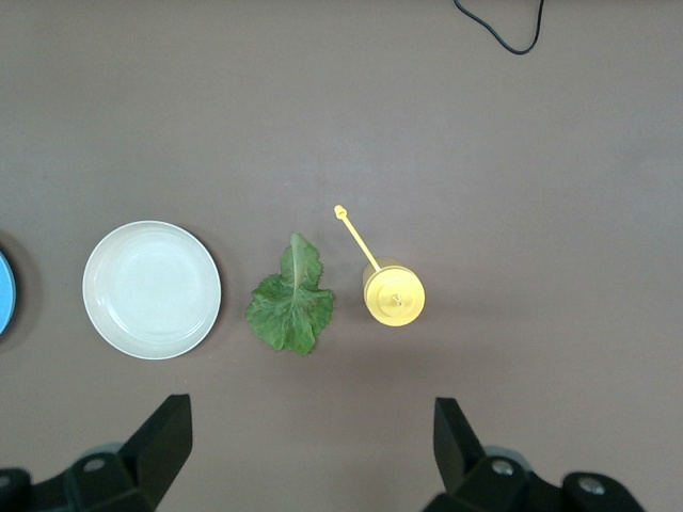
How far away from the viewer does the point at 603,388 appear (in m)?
0.599

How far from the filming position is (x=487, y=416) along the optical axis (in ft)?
1.989

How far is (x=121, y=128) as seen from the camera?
58.8 cm

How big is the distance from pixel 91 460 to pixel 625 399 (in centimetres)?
70.5

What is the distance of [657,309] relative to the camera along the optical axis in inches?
23.19

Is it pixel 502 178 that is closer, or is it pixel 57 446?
pixel 502 178

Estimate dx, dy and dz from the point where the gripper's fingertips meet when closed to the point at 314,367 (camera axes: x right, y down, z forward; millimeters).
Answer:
(-33, 102, 444)

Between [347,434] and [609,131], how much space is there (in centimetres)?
57.5

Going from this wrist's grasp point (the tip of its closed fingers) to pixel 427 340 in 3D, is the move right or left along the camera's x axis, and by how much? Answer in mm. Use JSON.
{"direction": "right", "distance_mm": 132}

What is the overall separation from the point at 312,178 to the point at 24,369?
521mm

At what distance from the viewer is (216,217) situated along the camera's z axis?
59.4 centimetres

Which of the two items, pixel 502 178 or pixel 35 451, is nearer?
pixel 502 178

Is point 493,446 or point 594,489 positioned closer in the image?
point 594,489

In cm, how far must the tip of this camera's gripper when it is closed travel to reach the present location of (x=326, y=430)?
49.2

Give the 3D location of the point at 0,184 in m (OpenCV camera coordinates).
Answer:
(-0.501, -0.108, 0.597)

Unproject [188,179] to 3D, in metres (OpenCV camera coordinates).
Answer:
(-0.223, -0.112, 0.591)

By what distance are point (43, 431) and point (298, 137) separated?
0.589 metres

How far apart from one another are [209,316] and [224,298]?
1.31 inches

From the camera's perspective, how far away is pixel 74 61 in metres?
0.582

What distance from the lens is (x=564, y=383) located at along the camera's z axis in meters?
0.600

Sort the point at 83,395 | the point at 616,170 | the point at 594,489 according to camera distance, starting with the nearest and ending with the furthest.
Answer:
the point at 594,489
the point at 616,170
the point at 83,395

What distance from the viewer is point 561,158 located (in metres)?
0.576

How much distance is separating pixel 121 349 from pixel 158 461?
0.540 metres

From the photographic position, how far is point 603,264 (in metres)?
0.586

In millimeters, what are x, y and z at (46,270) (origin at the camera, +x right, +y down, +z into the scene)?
(-440, 19, 605)

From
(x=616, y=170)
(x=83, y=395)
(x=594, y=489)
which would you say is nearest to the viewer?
(x=594, y=489)

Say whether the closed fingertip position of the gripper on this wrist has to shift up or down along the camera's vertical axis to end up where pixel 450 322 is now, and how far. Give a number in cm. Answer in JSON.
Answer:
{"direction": "down", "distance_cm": 3.4}
